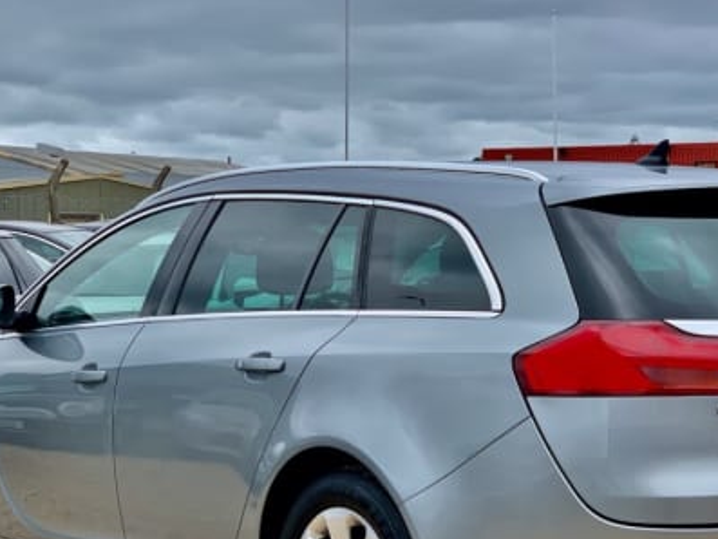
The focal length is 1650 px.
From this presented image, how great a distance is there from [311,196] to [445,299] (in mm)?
846

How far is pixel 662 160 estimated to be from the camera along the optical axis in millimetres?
5121

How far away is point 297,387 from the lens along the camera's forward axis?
4784 mm

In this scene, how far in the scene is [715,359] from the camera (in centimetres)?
406

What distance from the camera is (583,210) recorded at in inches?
175

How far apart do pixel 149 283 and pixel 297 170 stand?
72 cm

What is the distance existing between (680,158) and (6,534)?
62364 millimetres

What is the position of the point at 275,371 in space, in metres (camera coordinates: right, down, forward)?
(-0.24, 0.30, 4.88)

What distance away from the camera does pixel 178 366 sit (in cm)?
530

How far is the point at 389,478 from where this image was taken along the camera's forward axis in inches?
172

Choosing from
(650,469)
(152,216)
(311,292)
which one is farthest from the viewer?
(152,216)

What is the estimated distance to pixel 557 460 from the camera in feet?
13.4

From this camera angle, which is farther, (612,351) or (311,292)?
(311,292)

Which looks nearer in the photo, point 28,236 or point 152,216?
point 152,216

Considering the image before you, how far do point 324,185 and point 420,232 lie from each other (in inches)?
22.5

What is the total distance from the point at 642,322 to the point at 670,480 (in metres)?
0.40

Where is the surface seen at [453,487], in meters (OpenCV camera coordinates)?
(0.24, 0.56, 4.23)

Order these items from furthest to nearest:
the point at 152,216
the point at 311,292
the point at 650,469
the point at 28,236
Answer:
1. the point at 28,236
2. the point at 152,216
3. the point at 311,292
4. the point at 650,469

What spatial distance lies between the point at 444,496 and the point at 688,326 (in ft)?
2.50

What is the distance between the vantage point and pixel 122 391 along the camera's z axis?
5.56 metres

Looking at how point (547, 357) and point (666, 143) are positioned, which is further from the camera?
point (666, 143)

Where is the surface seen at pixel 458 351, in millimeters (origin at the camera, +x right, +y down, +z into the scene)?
(263, 218, 4367)

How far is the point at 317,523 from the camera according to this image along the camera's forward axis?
15.4 feet
